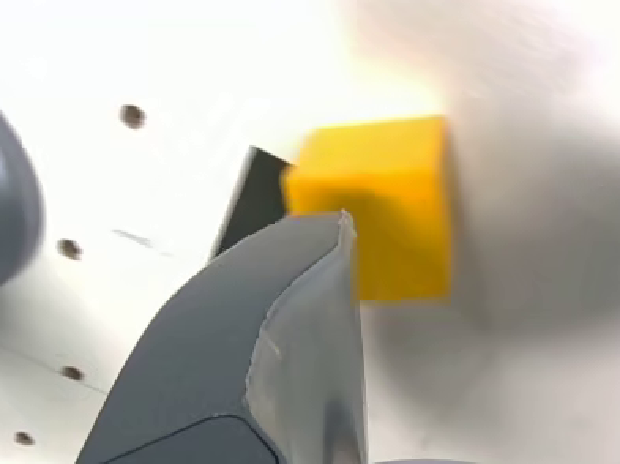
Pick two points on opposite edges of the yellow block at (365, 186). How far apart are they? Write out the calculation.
Physical size: about 5.2 cm
Edges: (361, 125), (373, 298)
Size in pixels = sqrt((373 - 361)^2 + (298 - 125)^2) = 173 px
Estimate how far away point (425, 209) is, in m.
0.158
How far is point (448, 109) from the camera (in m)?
0.184
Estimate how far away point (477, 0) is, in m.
0.166
